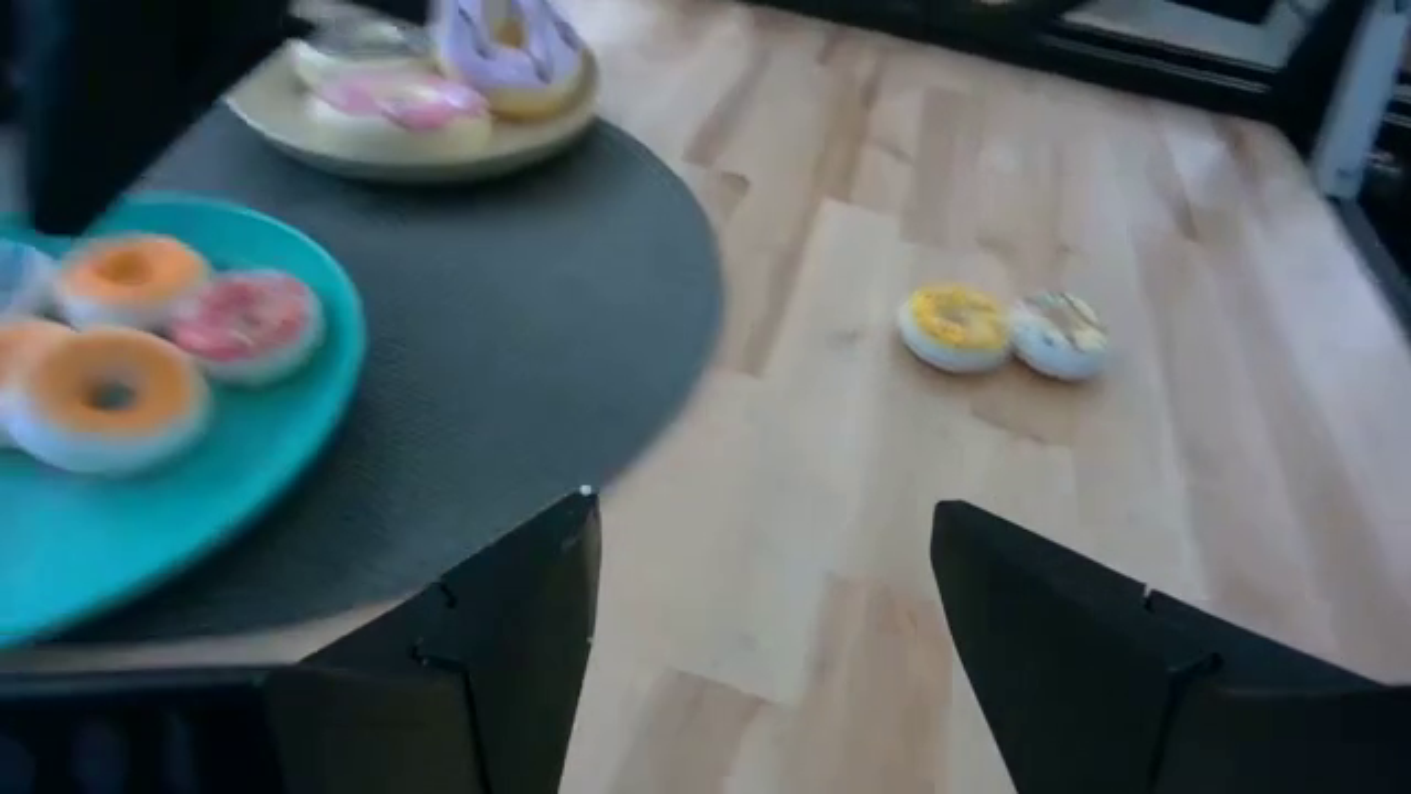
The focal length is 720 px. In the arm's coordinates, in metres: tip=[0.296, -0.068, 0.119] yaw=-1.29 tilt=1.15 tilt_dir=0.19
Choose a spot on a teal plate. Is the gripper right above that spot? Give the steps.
Teal plate: pixel (100, 537)
Where the gripper would land: (665, 781)
Error right in the picture: about -0.175 m
Error up in the picture: about 0.058 m
Picture right, in the arm's axes = (cos(yaw), sin(yaw)) = (cos(-1.29), sin(-1.29)) = (0.277, -0.961)
Picture up, in the arm's axes = (-sin(yaw), cos(yaw)) = (0.961, 0.277)
Move = error right * picture right + error up * picture up = -0.175 * (0.277, -0.961) + 0.058 * (0.961, 0.277) = (0.007, 0.184) m
Target = tip + move = (0.296, -0.068) + (0.007, 0.184) = (0.303, 0.116) m
Length of the move = sqrt(0.007^2 + 0.184^2) = 0.184 m
Lined up (within 0.02 m)? 0.184 >= 0.02, so no
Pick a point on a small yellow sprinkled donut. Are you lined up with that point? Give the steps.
Small yellow sprinkled donut: pixel (953, 323)
Where the gripper would land: (665, 781)
Error right in the picture: about 0.113 m
Error up in the picture: about 0.182 m
Picture right, in the arm's axes = (cos(yaw), sin(yaw)) = (cos(-1.29), sin(-1.29)) = (0.277, -0.961)
Picture up, in the arm's axes = (-sin(yaw), cos(yaw)) = (0.961, 0.277)
Move = error right * picture right + error up * picture up = 0.113 * (0.277, -0.961) + 0.182 * (0.961, 0.277) = (0.206, -0.058) m
Target = tip + move = (0.296, -0.068) + (0.206, -0.058) = (0.502, -0.126) m
Length of the move = sqrt(0.206^2 + (-0.058)^2) = 0.214 m
Lined up (within 0.02 m)? 0.214 >= 0.02, so no
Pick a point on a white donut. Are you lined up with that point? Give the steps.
White donut: pixel (1054, 327)
Where the gripper would land: (665, 781)
Error right in the picture: about 0.158 m
Error up in the picture: about 0.183 m
Picture right, in the arm's axes = (cos(yaw), sin(yaw)) = (cos(-1.29), sin(-1.29)) = (0.277, -0.961)
Picture up, in the arm's axes = (-sin(yaw), cos(yaw)) = (0.961, 0.277)
Move = error right * picture right + error up * picture up = 0.158 * (0.277, -0.961) + 0.183 * (0.961, 0.277) = (0.220, -0.101) m
Target = tip + move = (0.296, -0.068) + (0.220, -0.101) = (0.516, -0.169) m
Length of the move = sqrt(0.220^2 + (-0.101)^2) = 0.242 m
Lined up (within 0.02 m)? 0.242 >= 0.02, so no
